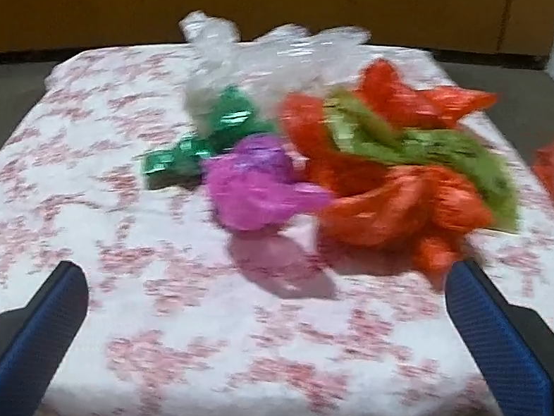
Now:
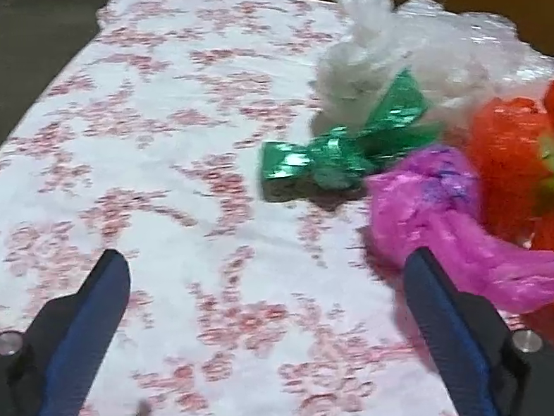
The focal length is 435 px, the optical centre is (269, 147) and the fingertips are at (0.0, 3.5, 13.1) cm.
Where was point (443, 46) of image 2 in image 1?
[276, 63]
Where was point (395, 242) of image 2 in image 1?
[218, 200]
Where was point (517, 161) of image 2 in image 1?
[310, 133]
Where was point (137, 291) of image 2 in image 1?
[63, 249]
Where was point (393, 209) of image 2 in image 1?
[216, 179]
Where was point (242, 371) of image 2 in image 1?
[123, 285]
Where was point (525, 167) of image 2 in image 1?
[317, 136]
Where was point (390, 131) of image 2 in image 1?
[229, 130]
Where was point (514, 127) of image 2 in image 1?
[302, 109]
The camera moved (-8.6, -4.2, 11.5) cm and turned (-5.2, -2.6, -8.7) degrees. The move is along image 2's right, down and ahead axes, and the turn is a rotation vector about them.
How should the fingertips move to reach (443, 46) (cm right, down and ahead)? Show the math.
Match in image 1: (276, 63)
Lens distortion: too large to triangulate
Depth ~ 28.7 cm
Right of the camera ~ 12.5 cm
Down from the camera ~ -7.2 cm
Offset = (right, down, depth) - fingertips = (12.5, -7.2, 28.7) - (0.0, 3.5, 13.1) = (12.5, -10.7, 15.6) cm
Between the fingers? no
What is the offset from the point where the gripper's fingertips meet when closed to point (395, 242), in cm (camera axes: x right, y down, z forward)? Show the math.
Match in image 1: (218, 200)
Lens distortion: small
Corrected for the turn = (218, 200) rotated by (5.2, 2.6, 8.7) degrees = (234, 154)
Disparity in x = 234 - 395 = -161 px
Pixels from centre = 234 - 269 = -35 px
Depth = (focal length * move right - pixels from centre * move ahead) / disparity = (435 * (-8.6) - (-35) * 11.5) / (-161) = (-3741 - (-402.5)) / (-161) = -3338.5 / (-161) = 20.7 cm
Right of the camera ~ 6.3 cm
Down from the camera ~ 4.8 cm
Offset = (right, down, depth) - fingertips = (6.3, 4.8, 20.7) - (0.0, 3.5, 13.1) = (6.3, 1.3, 7.6) cm
Between the fingers? no
